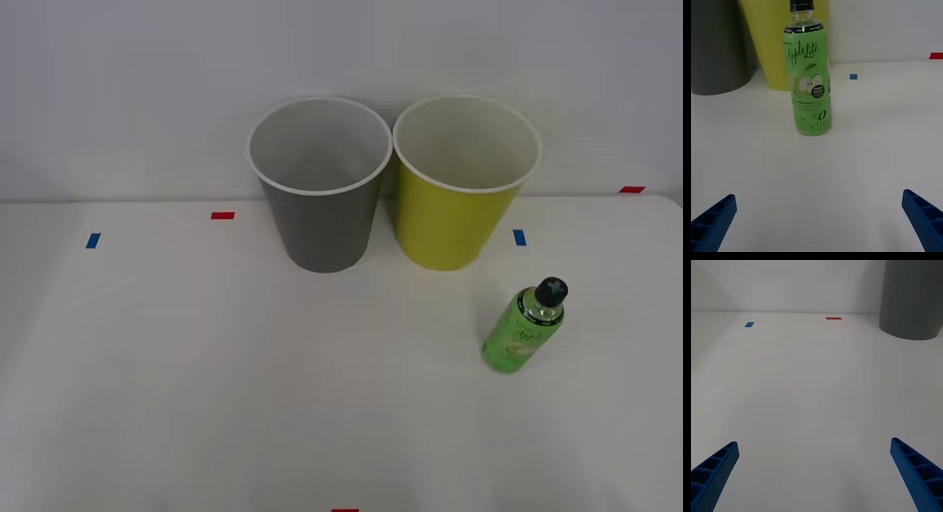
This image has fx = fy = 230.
### How far does the camera sit from the bottle at x=807, y=67, in cm? Number only.
30.9

### Estimate how far from the lens the light green bin at x=774, y=18 is. In cm, please. Number only.
44.1

### closer one? the spot at pixel x=818, y=182 / the spot at pixel x=897, y=209
spot at pixel x=897, y=209

### Is the distance from the camera to the spot at pixel x=849, y=51 smaller than the distance from the camera to the spot at pixel x=754, y=135? Return a boolean.
false

### The spot at pixel x=900, y=230 — depth, in cm? Number only.
22.2

